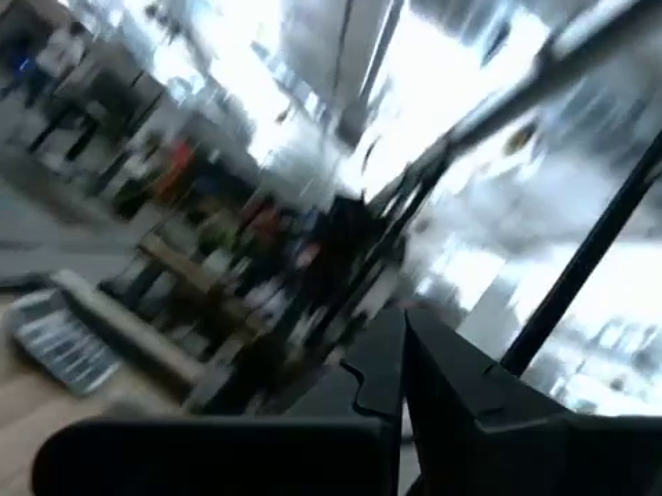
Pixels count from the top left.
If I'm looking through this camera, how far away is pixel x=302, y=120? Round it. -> 4.7 m
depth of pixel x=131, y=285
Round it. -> 1.9 m
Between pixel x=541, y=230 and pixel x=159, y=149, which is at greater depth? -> pixel x=159, y=149
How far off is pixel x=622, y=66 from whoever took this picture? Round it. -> 2.2 m
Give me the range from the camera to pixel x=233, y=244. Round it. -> 2.4 m
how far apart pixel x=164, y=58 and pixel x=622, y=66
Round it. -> 4.3 m
